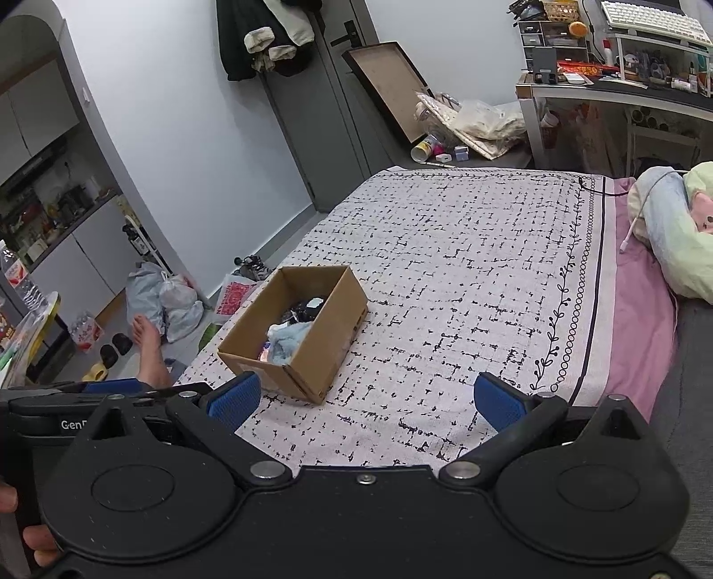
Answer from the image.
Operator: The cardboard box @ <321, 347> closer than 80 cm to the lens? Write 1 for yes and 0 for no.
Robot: 1
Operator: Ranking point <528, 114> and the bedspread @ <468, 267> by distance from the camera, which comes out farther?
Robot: point <528, 114>
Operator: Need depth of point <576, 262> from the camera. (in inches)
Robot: 17.8 in
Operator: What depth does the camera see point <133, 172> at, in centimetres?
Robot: 109.3 cm
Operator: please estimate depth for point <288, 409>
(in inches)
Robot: 17.5 in
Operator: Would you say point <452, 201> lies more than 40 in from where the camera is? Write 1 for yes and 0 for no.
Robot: 0
